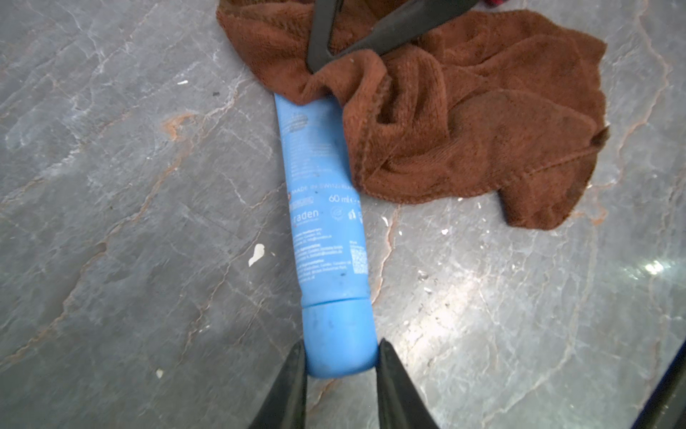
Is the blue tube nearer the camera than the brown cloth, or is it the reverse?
That's the blue tube.
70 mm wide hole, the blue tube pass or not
Yes
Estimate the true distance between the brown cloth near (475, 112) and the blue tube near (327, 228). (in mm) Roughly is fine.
Just about 113 mm.
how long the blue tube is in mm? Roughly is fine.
close to 114 mm
